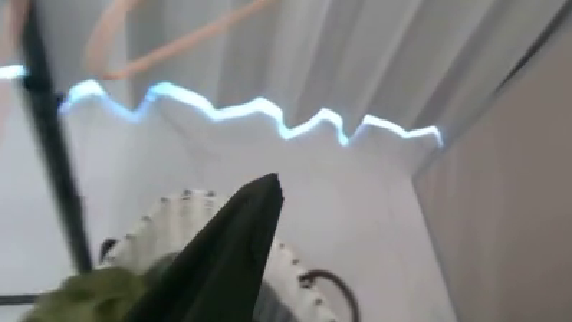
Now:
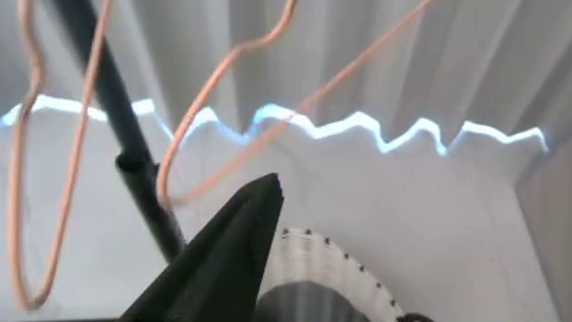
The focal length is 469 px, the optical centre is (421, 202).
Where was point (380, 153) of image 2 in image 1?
[282, 139]
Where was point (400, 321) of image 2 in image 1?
[301, 279]
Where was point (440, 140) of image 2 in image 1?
[342, 131]
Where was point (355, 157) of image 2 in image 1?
[256, 142]
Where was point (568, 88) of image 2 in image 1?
[462, 90]
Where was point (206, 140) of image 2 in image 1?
[89, 114]
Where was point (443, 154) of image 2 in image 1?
[345, 145]
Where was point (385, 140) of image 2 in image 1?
[288, 127]
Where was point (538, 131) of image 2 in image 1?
[434, 129]
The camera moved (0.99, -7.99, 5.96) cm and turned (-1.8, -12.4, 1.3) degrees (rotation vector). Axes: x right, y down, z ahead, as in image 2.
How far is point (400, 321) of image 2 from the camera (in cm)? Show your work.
In image 1: (301, 279)
Lens distortion: small
Corrected for the turn = (301, 279) rotated by (1.8, 12.4, -1.3) degrees = (407, 263)
Parallax in y = 263 − 321 = -58 px
Pixels from centre = 263 − 202 = 61 px
Depth = (focal length × move down − pixels from centre × move ahead) ÷ parallax = (469 × (-7.99) − 61 × 5.96) ÷ (-58) = (-3747.31 − 363.56) ÷ (-58) = -4110.87 ÷ (-58) = 70.9 cm
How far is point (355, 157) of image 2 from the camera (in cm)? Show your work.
In image 1: (256, 142)
Lens distortion: small
Corrected for the turn = (256, 142) rotated by (1.8, 12.4, -1.3) degrees = (362, 133)
Parallax in y = 133 − 157 = -24 px
Pixels from centre = 133 − 202 = -69 px
Depth = (focal length × move down − pixels from centre × move ahead) ÷ parallax = (469 × (-7.99) − (-69) × 5.96) ÷ (-24) = (-3747.31 − (-411.24)) ÷ (-24) = -3336.07 ÷ (-24) = 139.0 cm
